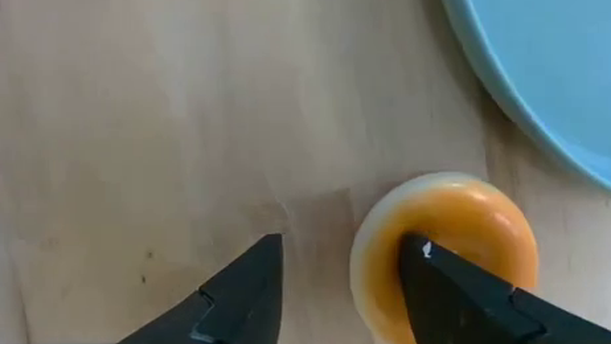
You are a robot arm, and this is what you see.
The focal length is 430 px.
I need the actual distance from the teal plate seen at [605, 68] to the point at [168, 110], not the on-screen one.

Somewhere around 12.6 centimetres.

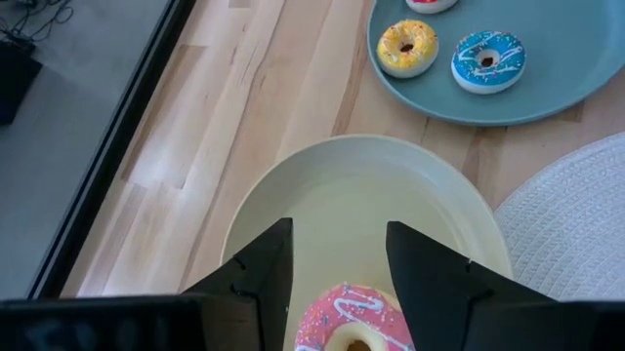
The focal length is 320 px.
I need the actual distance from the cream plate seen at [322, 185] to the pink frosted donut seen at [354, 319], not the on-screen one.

Somewhere around 10.2 centimetres.

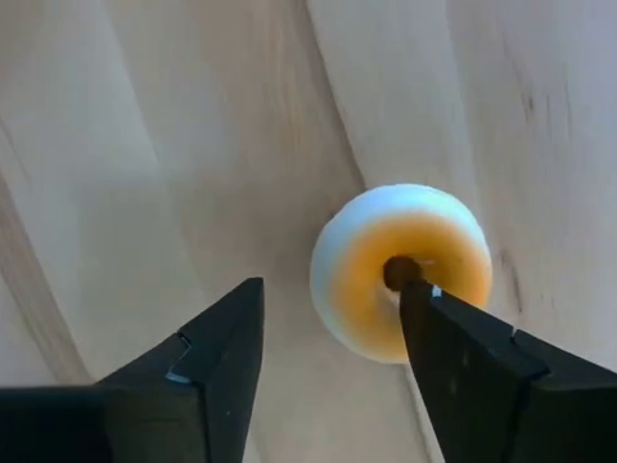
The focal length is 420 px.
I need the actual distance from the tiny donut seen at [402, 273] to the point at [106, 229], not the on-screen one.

Somewhere around 8.6 centimetres.

